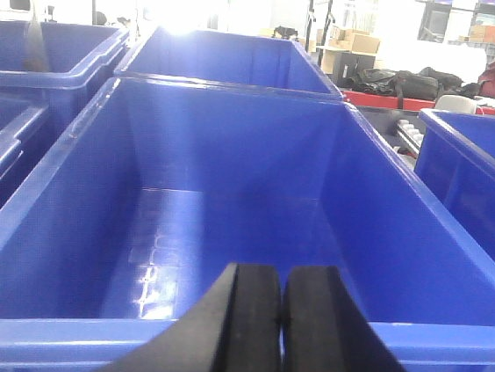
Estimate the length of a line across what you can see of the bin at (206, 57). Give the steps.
True span: about 33.8 cm
Endpoints: (131, 49), (320, 70)
Span in pixels = sqrt((320 - 131)^2 + (70 - 49)^2) = 190 px
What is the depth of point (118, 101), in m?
0.572
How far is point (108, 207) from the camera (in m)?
0.516
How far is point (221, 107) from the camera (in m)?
0.628
